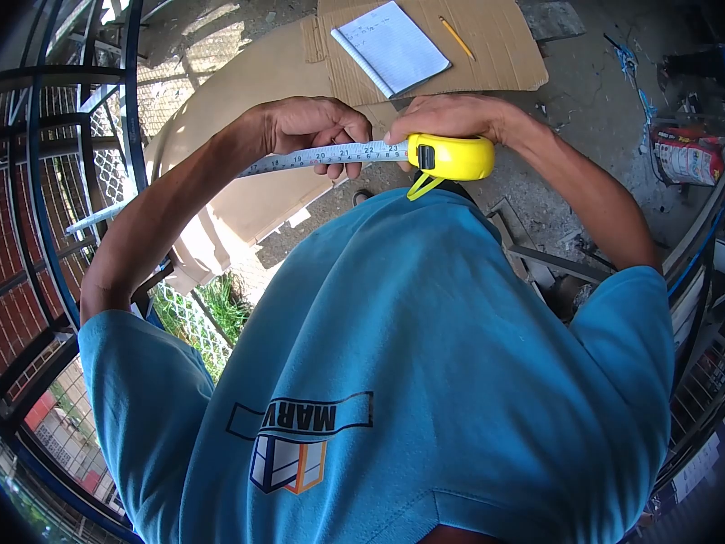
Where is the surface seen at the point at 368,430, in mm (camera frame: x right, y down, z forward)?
(3, 95, 148)

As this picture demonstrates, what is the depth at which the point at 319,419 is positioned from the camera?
163mm

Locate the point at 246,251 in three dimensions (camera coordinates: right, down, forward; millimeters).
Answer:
(-638, -110, 1436)

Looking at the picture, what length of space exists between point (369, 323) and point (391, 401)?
78 millimetres

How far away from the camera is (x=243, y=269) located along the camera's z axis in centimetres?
146.7

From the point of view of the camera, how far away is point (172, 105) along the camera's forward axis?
1062mm

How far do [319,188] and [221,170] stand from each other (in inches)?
13.99

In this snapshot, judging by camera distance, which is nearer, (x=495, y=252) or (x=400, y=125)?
(x=400, y=125)

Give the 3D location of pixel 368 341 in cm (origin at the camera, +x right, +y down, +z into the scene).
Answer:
(0.5, 5.5, 21.3)

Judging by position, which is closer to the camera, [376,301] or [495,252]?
[376,301]

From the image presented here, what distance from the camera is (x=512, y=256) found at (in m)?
1.227

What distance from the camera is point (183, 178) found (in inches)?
7.69

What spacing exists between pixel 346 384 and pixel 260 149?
223mm

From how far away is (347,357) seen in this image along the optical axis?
0.208 m

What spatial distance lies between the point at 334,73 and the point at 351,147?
31.5 centimetres

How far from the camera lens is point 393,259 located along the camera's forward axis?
0.313 m

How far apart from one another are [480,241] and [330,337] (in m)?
0.264

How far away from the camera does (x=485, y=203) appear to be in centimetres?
122.8

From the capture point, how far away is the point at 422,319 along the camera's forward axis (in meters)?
0.238

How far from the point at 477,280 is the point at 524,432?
0.189 meters
